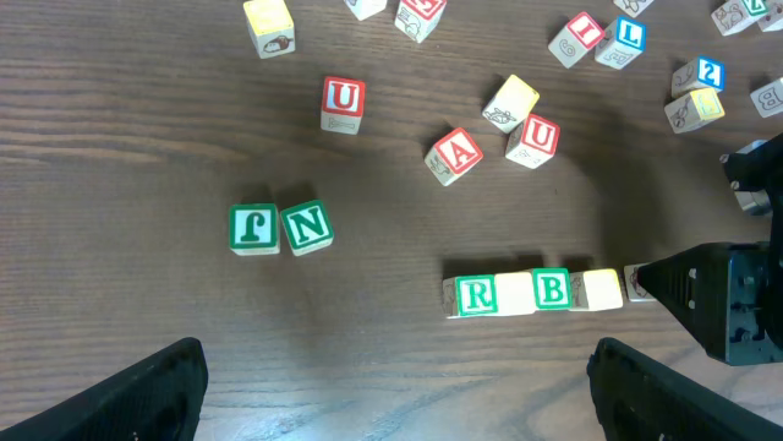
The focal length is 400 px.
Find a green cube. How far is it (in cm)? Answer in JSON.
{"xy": [253, 227], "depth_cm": 26.1}
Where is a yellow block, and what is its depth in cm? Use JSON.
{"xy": [705, 96], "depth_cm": 36.8}
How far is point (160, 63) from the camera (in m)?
0.30
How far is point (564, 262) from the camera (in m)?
0.34
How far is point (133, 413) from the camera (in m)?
0.07
